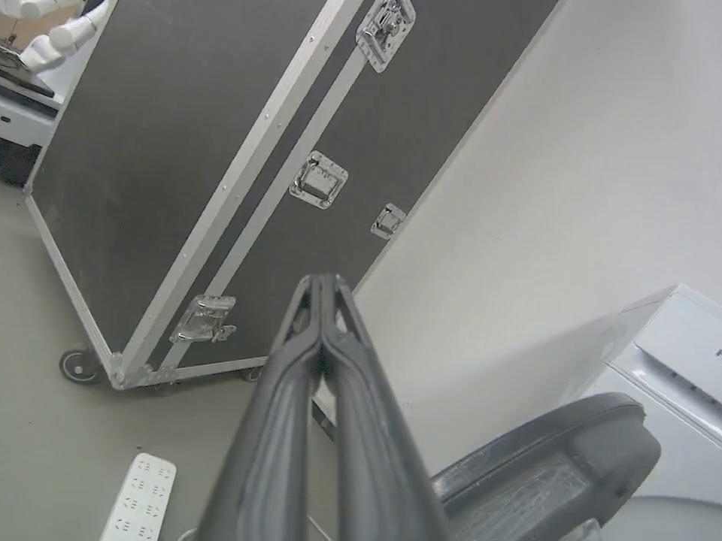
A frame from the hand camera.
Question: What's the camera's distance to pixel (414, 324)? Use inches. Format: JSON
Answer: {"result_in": 47.3}

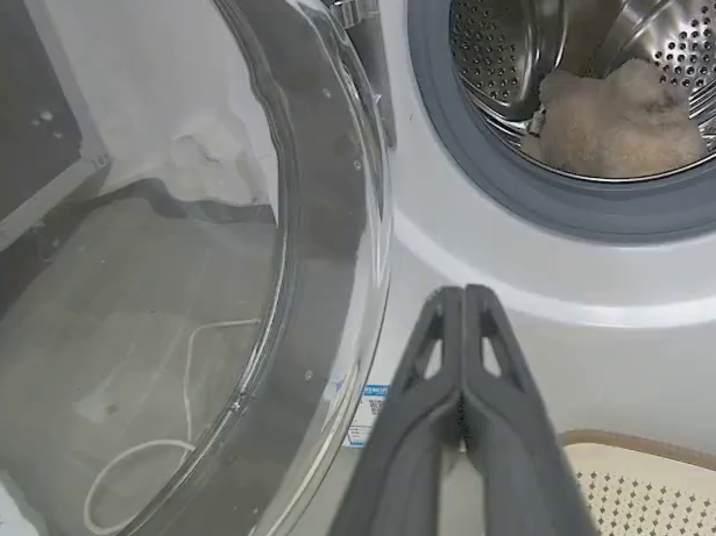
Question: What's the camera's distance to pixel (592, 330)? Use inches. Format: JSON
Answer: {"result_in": 19.2}

